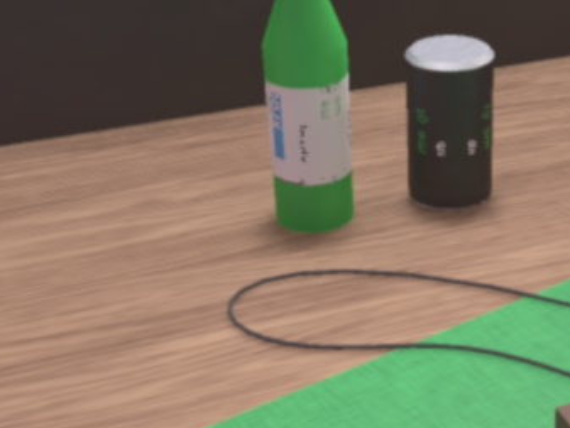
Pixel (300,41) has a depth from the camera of 0.890 m.
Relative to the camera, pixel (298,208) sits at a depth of 0.948 m.
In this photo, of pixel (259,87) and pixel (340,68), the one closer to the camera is pixel (340,68).
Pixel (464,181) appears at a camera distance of 0.953 m.
